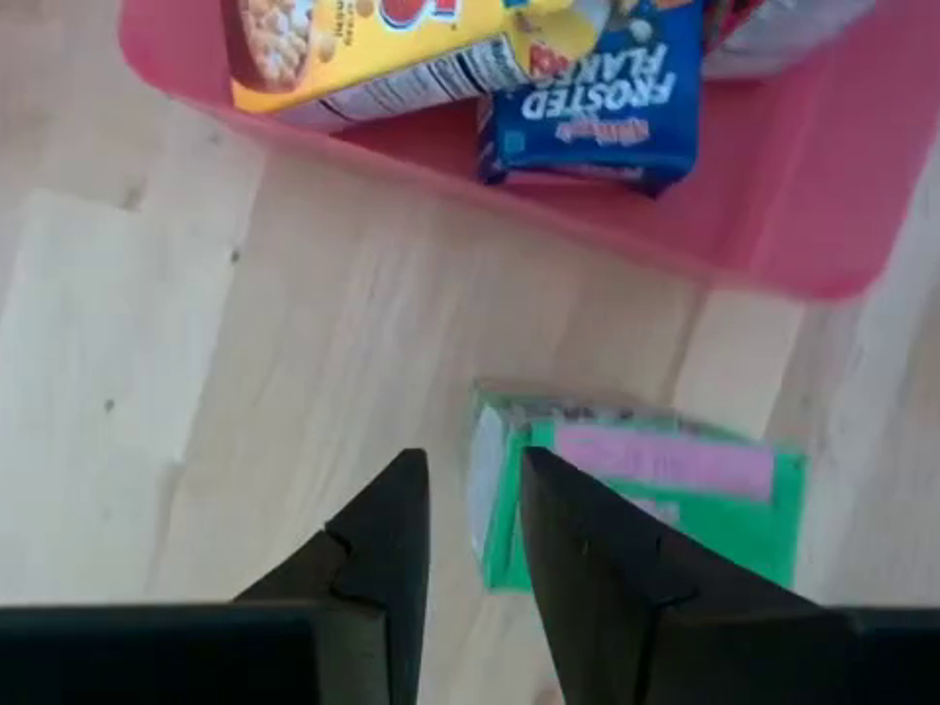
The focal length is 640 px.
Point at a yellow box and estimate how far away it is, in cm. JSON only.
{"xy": [341, 61], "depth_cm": 20.2}
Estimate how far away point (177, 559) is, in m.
0.275
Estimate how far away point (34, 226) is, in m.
0.267
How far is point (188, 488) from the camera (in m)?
0.273
